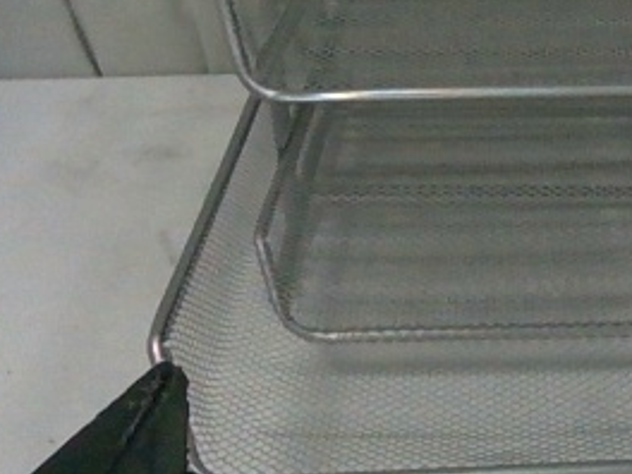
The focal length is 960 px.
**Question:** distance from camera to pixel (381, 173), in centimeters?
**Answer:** About 61.9cm.

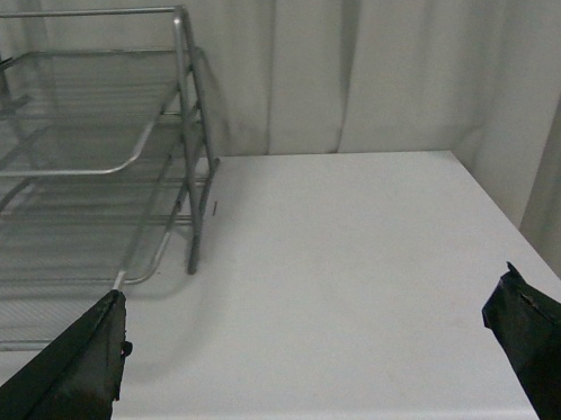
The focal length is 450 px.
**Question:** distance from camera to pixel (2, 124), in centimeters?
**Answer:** About 51.2cm.

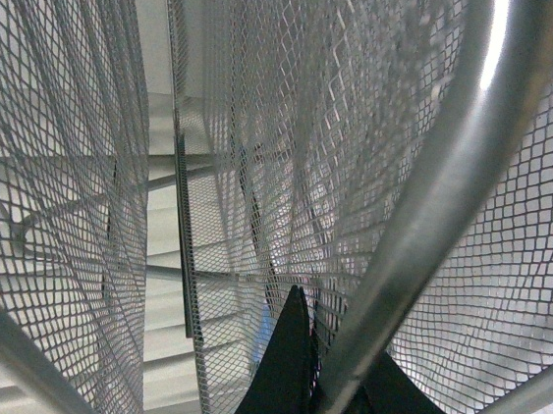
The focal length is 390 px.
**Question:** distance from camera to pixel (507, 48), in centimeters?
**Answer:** About 6.5cm.

